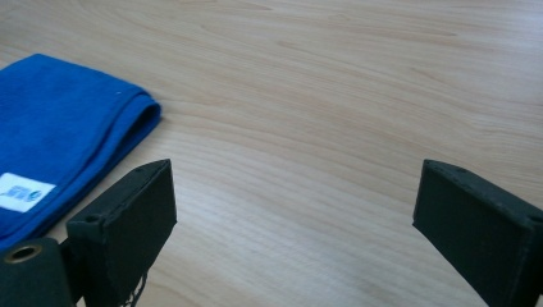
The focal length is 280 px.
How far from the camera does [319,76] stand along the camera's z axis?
225mm

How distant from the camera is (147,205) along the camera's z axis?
2.94 inches

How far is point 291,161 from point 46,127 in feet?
0.59

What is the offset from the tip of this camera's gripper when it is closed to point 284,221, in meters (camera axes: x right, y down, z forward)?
(-0.001, 0.030, 0.045)

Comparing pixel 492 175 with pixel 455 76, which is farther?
pixel 455 76

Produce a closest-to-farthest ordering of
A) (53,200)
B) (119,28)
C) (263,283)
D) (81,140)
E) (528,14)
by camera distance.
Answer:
(263,283) < (53,200) < (81,140) < (528,14) < (119,28)

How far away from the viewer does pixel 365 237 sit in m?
0.15

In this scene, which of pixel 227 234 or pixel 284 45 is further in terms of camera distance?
pixel 284 45

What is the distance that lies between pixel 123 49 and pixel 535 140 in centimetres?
34.6

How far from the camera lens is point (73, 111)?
0.20 meters

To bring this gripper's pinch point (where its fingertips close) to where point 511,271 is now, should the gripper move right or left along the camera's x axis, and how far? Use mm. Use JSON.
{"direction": "right", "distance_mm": 45}

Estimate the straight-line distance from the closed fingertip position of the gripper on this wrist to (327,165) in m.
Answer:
0.07

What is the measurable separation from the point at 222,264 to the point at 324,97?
5.37 inches

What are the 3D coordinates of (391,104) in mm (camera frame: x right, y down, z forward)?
(87, -36, 200)

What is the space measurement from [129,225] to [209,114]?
154mm

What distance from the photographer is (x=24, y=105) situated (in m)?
0.22

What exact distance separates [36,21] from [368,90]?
0.40 metres

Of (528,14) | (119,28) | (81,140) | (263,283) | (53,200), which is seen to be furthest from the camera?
(119,28)

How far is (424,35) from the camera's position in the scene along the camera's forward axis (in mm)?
242

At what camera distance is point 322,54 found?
0.24 metres

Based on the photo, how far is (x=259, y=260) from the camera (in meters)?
0.15

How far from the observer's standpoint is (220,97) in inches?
8.75

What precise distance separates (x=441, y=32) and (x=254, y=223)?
0.23m

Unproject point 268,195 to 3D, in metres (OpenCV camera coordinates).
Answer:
(-0.001, 0.025, 0.168)

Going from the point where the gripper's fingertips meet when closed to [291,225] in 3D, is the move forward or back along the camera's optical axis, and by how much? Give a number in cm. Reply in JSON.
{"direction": "forward", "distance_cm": 4.3}

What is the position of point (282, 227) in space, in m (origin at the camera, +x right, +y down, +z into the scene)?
(0.007, 0.041, 0.155)

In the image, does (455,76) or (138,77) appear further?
(138,77)
